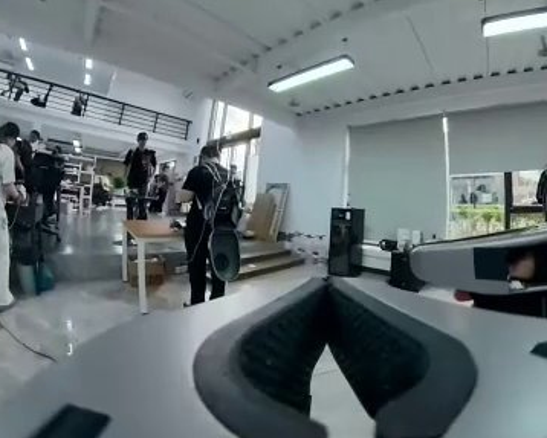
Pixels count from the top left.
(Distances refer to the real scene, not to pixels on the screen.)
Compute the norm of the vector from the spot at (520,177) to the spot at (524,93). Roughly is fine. 1.2 m
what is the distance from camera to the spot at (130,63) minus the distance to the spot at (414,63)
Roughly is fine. 0.4 m
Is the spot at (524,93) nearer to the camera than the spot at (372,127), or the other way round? the spot at (524,93)
